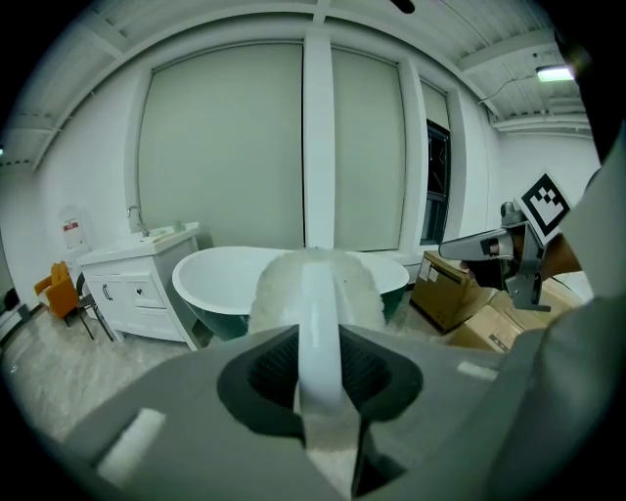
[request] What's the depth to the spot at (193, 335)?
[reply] 28.2 inches.
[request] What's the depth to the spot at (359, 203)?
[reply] 47.8 inches.
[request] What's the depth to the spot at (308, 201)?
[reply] 39.4 inches.
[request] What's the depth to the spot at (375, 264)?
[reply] 41.2 inches.
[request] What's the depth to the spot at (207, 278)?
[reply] 27.0 inches.
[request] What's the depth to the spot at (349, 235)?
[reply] 51.1 inches.
